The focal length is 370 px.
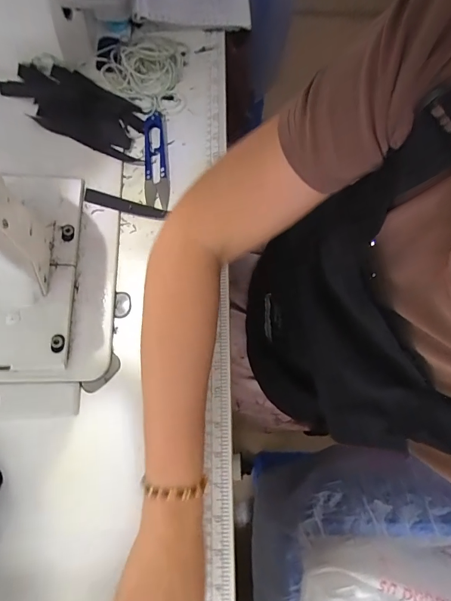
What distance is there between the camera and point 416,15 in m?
0.188

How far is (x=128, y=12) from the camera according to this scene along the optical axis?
384 millimetres

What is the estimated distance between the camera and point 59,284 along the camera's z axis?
36.8cm

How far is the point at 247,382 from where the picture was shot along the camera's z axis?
1.773 feet

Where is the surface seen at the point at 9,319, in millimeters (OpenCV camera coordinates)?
(-202, 17, 354)

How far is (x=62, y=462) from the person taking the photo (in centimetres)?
35.1

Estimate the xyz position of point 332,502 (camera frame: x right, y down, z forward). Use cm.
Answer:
(14.0, 26.4, 49.4)

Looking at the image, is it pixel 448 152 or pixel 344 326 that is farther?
pixel 344 326

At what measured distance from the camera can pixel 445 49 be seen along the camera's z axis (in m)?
0.182

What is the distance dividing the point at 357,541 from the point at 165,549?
12.28 inches

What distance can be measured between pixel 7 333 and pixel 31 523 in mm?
171

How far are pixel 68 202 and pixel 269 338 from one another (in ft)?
0.994

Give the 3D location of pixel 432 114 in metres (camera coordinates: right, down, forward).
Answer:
(0.109, -0.098, 0.192)

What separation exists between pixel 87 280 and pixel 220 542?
0.270m

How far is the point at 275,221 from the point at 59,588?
0.356m

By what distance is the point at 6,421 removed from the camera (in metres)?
0.355

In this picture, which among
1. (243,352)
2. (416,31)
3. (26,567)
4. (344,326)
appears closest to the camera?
(416,31)

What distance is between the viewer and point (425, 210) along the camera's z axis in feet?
0.695

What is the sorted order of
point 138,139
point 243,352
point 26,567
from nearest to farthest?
point 26,567 < point 138,139 < point 243,352

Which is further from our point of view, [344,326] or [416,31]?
[344,326]

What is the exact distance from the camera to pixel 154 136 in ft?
1.381

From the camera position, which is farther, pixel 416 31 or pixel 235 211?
pixel 235 211

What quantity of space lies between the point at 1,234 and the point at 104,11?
256 mm
